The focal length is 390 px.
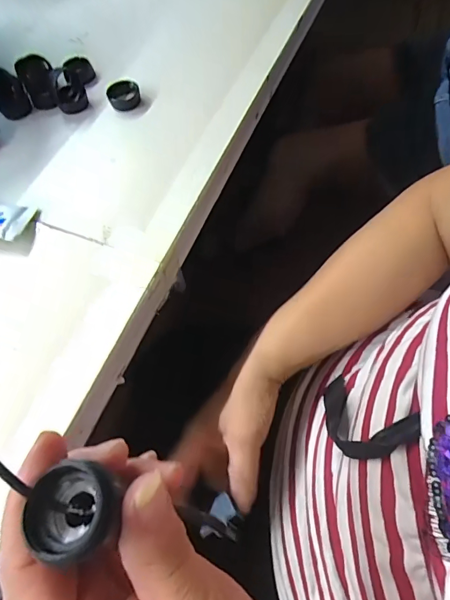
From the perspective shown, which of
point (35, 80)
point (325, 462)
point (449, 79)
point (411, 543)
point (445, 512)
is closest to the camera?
point (445, 512)

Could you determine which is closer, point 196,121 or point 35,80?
point 35,80

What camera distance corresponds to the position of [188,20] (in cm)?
53.3

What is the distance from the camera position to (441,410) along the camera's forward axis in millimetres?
202

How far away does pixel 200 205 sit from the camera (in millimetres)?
297

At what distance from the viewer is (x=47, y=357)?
296 millimetres

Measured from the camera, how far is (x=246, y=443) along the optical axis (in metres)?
0.285

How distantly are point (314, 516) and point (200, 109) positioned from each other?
2.120 feet

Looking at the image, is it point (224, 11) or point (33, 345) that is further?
point (224, 11)

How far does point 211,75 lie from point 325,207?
310 millimetres

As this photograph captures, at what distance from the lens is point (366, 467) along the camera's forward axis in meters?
0.244

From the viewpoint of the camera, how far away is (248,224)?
0.948 m

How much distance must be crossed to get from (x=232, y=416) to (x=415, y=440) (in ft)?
0.401

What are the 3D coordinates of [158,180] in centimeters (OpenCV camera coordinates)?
(-6.9, -12.4, 40.3)

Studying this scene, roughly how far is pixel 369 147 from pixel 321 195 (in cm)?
11.6

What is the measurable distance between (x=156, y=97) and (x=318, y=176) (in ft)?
1.146

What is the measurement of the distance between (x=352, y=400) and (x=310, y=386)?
0.159 feet

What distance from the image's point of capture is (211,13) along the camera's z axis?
55.8 centimetres

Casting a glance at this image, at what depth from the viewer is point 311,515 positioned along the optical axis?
28.8 centimetres

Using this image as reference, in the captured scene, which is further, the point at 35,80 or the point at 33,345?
the point at 35,80

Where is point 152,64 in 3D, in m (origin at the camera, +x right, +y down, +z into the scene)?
(-0.112, -0.360, 0.598)

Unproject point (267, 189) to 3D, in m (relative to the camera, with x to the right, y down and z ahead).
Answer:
(0.094, -0.241, 0.854)

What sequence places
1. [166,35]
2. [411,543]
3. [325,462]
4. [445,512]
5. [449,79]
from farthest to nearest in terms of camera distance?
[449,79]
[166,35]
[325,462]
[411,543]
[445,512]
